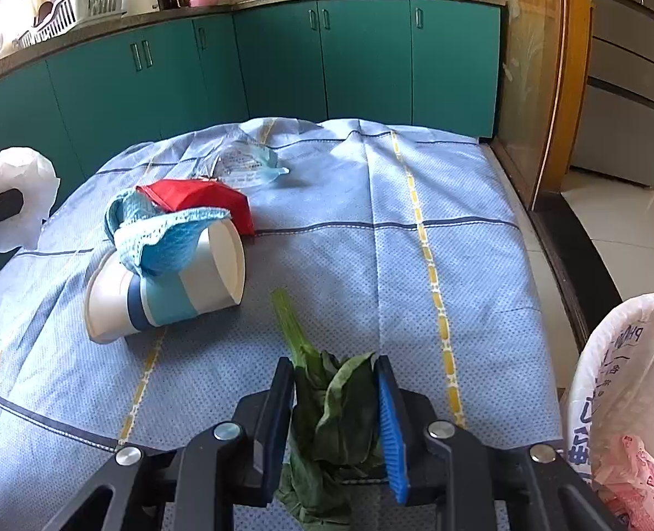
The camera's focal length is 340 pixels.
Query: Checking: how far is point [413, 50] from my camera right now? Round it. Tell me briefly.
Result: It's about 52in away.
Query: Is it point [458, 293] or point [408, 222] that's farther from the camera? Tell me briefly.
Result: My answer is point [408, 222].
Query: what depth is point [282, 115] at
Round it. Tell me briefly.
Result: That's 66in.
